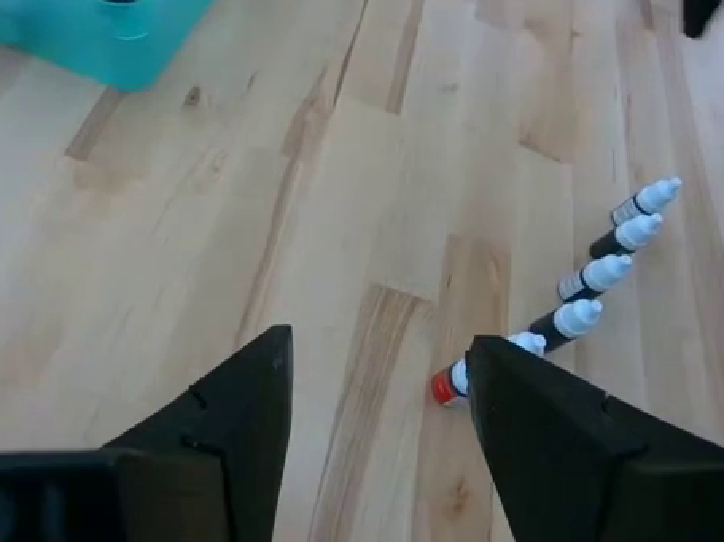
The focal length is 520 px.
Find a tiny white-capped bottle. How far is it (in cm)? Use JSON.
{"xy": [632, 234], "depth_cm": 30.4}
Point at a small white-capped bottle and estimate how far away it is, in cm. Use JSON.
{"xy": [449, 383], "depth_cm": 24.9}
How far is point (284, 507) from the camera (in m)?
0.224
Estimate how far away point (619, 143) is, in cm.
39.0
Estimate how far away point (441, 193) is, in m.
0.325
